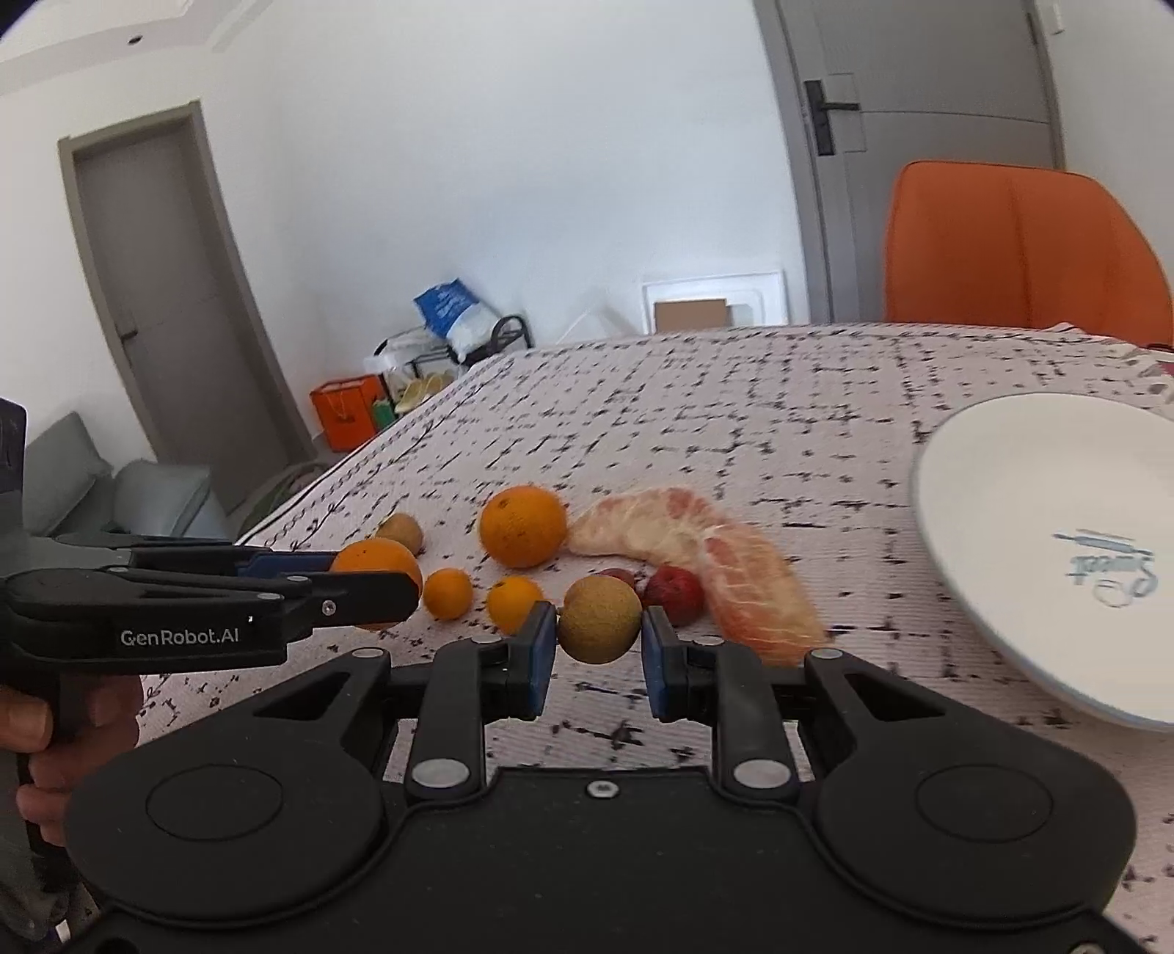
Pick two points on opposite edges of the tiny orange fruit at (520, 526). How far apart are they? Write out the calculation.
Physical size ≈ 4.2 cm
Opposite edges: (478, 526), (566, 526)
Size in pixels = 566 - 478 = 88 px
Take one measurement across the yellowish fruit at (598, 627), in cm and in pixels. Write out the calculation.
Physical size ≈ 2.2 cm
Opposite edges: (591, 663), (609, 576)
Size in pixels = √((609 - 591)² + (663 - 576)²) = 89 px
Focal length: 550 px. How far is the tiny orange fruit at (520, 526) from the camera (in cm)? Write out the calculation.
Distance from the camera = focal length × physical size / size in pixels = 550 × 4.2 / 88 = 26.2 cm
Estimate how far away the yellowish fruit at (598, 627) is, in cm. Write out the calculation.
Distance from the camera = focal length × physical size / size in pixels = 550 × 2.2 / 89 = 13.6 cm
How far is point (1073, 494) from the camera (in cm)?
19.1
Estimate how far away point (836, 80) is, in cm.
112.7
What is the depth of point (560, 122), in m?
1.49
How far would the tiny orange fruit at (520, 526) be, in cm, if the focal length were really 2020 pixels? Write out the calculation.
Distance from the camera = focal length × physical size / size in pixels = 2020 × 4.2 / 88 = 96.4 cm
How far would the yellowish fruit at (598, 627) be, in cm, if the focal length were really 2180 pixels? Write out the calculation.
Distance from the camera = focal length × physical size / size in pixels = 2180 × 2.2 / 89 = 53.9 cm
